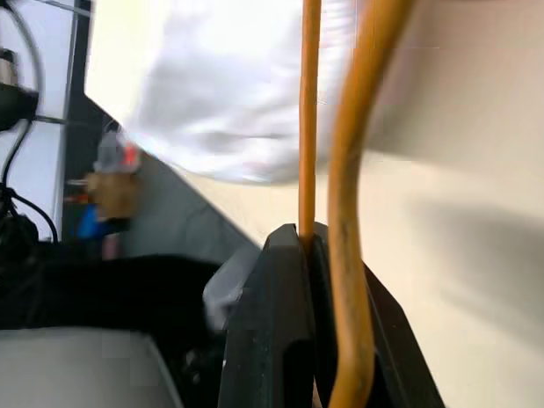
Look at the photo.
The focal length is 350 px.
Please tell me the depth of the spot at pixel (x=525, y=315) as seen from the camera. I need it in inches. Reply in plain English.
From the viewpoint of this photo, the spot at pixel (x=525, y=315) is 4.6in away.
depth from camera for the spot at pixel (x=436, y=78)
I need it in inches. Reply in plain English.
The spot at pixel (x=436, y=78) sits 5.4in from the camera.
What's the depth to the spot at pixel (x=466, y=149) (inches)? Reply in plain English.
The distance from the camera to the spot at pixel (x=466, y=149) is 5.1in.
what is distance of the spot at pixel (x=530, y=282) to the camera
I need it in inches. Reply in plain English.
Along the camera's viewing axis, the spot at pixel (x=530, y=282) is 4.5in out.
